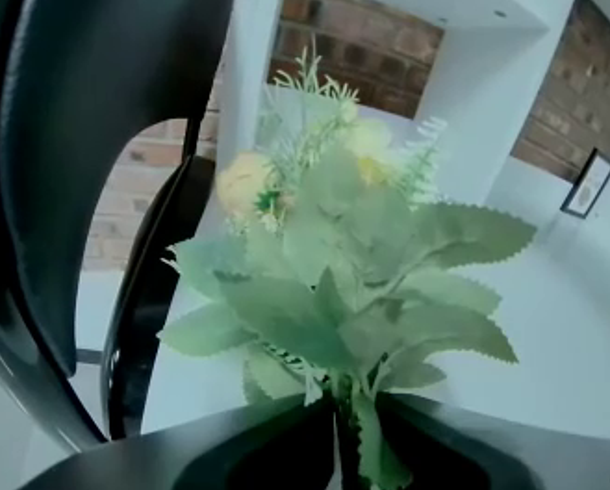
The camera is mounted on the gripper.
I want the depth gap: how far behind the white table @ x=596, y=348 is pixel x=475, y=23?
My estimate is 10.6 cm.
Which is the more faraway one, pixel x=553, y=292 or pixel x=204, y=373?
Pixel x=553, y=292.
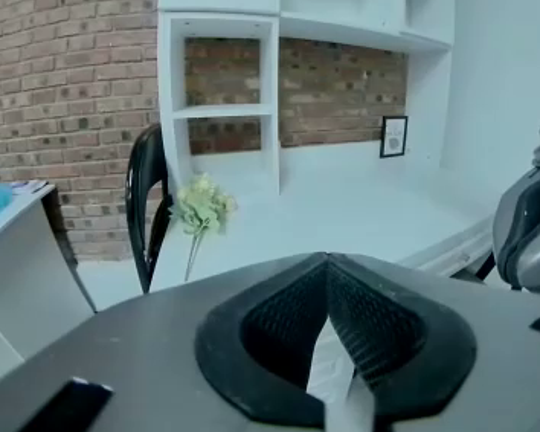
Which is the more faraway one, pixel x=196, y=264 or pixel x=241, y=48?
Pixel x=241, y=48.
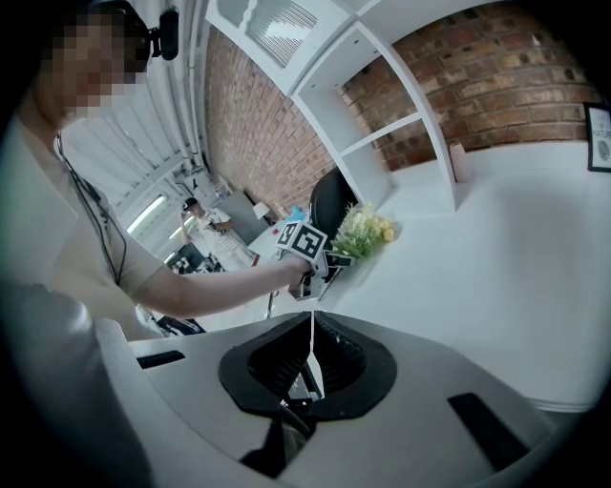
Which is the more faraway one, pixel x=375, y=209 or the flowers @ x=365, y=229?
Pixel x=375, y=209.
